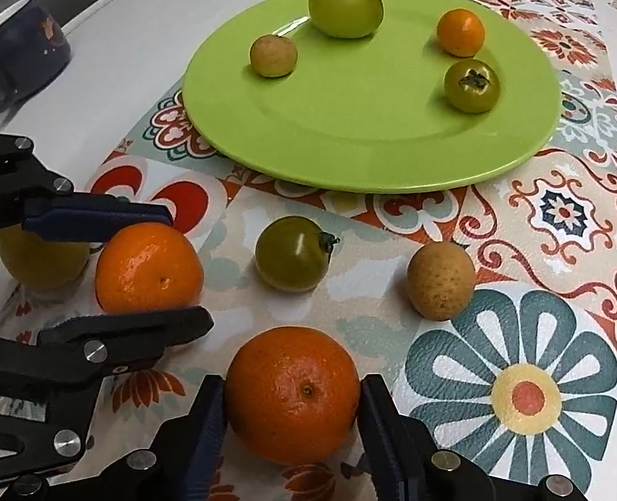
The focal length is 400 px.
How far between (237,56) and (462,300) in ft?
0.65

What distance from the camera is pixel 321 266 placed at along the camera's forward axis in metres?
0.14

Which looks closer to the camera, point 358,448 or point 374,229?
point 358,448

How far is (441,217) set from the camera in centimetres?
16.5

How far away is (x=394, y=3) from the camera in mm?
248

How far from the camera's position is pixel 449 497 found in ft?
0.20

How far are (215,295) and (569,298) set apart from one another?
0.15 m

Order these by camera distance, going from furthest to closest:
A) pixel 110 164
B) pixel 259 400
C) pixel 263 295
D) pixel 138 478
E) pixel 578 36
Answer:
pixel 578 36 → pixel 110 164 → pixel 263 295 → pixel 259 400 → pixel 138 478

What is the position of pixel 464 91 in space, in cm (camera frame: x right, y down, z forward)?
(7.7, -8.0, 17.5)

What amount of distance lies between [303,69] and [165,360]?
0.592 ft

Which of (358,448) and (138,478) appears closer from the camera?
(138,478)

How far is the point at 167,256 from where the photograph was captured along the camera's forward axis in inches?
5.14

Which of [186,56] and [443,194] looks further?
[186,56]

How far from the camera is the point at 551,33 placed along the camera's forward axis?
244 mm

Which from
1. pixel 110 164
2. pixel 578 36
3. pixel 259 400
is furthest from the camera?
pixel 578 36

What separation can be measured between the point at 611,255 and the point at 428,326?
0.10 meters

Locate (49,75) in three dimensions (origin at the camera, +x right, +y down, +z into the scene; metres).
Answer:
(-0.239, -0.170, 0.289)

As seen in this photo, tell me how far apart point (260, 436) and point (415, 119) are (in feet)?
0.54

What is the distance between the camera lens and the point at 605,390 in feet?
0.39

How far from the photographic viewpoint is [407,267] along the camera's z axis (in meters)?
0.16

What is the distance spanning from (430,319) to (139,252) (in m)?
0.10

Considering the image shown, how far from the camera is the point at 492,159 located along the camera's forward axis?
0.15m

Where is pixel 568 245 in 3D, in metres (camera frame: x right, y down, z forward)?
(0.117, -0.004, 0.151)
